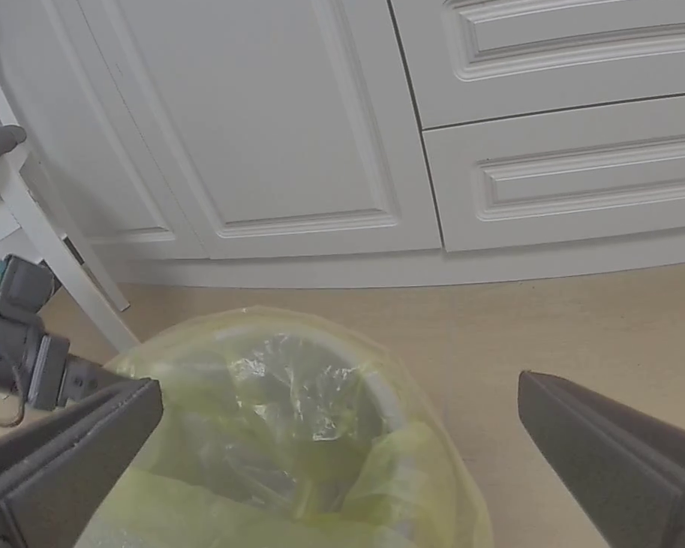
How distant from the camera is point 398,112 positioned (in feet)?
1.311

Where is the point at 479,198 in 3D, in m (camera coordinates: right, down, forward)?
(0.168, -0.088, 0.455)

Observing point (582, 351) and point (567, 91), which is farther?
point (582, 351)

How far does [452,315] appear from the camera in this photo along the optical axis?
55.1 centimetres

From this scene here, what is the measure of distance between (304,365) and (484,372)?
0.290m

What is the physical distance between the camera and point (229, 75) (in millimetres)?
411

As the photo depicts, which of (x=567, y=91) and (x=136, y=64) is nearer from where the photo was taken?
(x=567, y=91)

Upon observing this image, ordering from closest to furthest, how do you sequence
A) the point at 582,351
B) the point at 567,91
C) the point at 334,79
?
the point at 567,91
the point at 334,79
the point at 582,351

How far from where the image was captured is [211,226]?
60.9 centimetres

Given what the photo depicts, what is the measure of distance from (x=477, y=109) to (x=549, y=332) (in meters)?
0.298

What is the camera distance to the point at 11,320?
0.745 ft

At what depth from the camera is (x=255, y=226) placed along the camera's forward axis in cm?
58.9

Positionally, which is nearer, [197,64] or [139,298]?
[197,64]

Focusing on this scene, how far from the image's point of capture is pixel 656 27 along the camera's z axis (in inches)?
10.22

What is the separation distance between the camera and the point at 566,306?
19.43 inches

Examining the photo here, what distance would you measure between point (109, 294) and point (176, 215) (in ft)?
0.956

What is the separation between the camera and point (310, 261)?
621 mm

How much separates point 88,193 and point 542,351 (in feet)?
2.585

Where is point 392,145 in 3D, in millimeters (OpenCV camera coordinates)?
(59, -147, 431)

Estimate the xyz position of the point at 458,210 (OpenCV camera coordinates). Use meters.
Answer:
(0.146, -0.076, 0.473)

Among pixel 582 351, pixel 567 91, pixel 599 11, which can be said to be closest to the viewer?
pixel 599 11

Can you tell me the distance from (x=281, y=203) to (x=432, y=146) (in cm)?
23.0

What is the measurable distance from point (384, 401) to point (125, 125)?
1.746ft
